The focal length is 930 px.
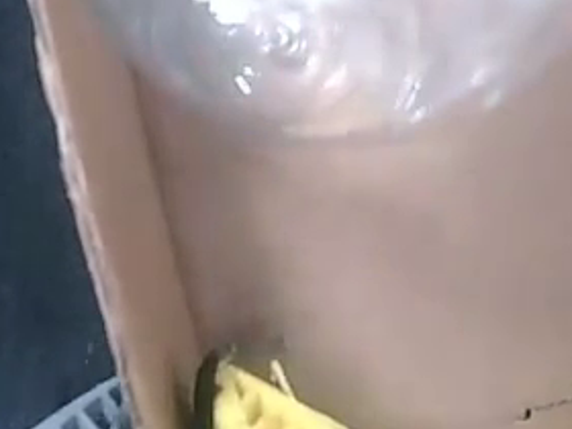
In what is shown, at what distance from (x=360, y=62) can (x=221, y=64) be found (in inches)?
0.82

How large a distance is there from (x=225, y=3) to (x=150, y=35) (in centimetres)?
1.2

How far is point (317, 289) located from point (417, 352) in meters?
0.02

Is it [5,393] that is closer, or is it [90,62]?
[90,62]

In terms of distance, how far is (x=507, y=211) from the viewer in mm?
146

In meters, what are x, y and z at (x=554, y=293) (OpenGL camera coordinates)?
(0.042, -0.012, -0.148)

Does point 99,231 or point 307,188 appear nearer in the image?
point 99,231

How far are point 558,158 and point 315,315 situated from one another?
1.76 inches

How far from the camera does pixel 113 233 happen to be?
11.4cm

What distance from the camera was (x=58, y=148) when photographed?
0.494 feet

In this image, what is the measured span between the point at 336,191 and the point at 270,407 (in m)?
0.04

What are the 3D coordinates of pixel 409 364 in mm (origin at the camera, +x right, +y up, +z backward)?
(19, -24, -145)

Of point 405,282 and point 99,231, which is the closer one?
point 99,231

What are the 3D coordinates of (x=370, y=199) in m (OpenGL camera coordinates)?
(0.013, 0.002, -0.144)

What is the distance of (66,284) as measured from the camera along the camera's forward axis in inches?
5.95

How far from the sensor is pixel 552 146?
146mm

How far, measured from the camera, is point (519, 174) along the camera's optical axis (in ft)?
0.48

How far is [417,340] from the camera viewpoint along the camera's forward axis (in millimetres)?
145

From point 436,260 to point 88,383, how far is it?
2.36 inches

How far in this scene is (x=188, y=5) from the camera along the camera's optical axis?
5.43 inches

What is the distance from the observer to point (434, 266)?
0.14 m
